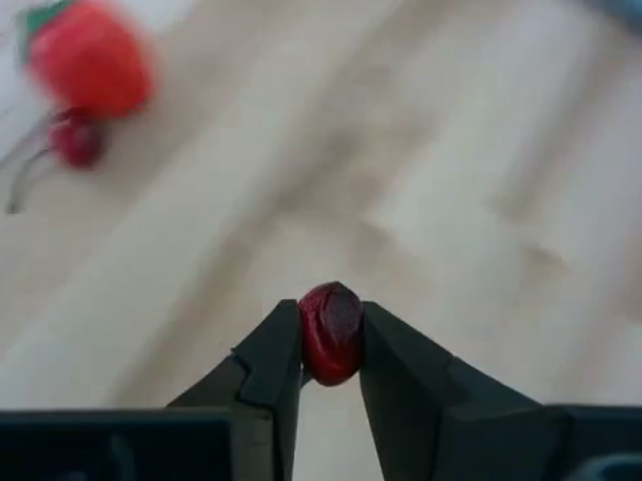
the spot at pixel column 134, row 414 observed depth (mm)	34
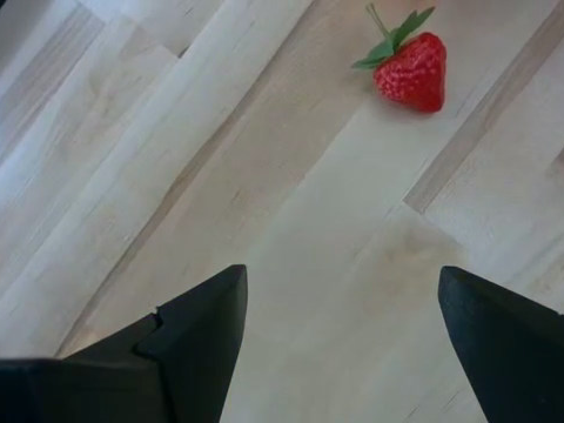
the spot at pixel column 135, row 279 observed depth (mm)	200
